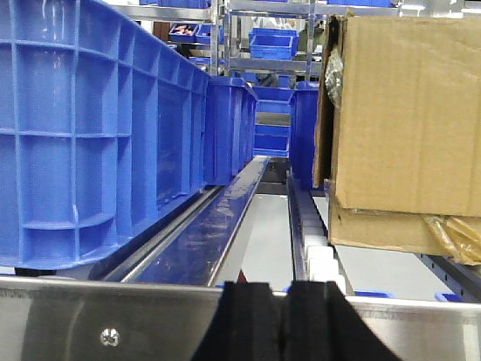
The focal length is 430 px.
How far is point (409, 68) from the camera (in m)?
0.342
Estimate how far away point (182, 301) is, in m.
0.208
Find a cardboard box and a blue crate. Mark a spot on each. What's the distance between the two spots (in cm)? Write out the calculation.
Cardboard box: at (437, 149), depth ≈ 34.9 cm
Blue crate: at (101, 135), depth ≈ 28.0 cm
Difference across the image ≈ 24.4 cm
Depth difference = 34.9 - 28.0 = 6.9 cm
Straight-line distance = √(difference across the image² + depth difference²) = √(24.4² + 6.9²) = 25.4 cm
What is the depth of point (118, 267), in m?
0.303
